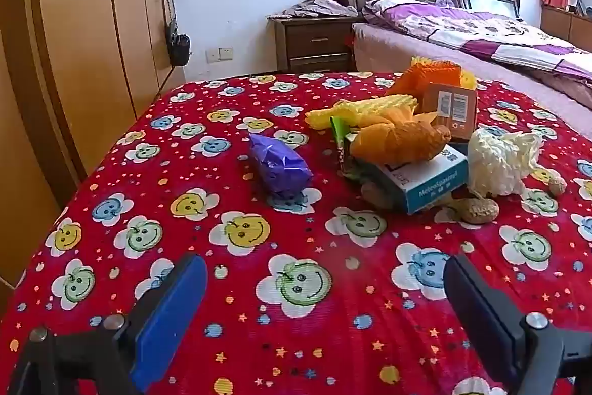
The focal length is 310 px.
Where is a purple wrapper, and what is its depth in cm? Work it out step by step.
Location: (280, 167)
Edge pixels: (259, 175), (298, 155)
Span in the image = sqrt((298 - 259)^2 + (175 - 155)^2) = 44 px
True span: about 3.1 cm
Depth = focal length * true span / span in the image = 310 * 3.1 / 44 = 21.8 cm
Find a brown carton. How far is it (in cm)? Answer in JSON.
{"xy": [450, 108], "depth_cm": 23.8}
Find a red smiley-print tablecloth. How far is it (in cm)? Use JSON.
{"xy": [330, 341], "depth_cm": 12.5}
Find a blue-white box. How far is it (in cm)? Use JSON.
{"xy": [424, 179], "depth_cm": 17.5}
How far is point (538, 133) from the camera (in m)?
0.298
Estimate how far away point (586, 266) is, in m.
0.141
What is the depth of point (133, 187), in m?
0.223
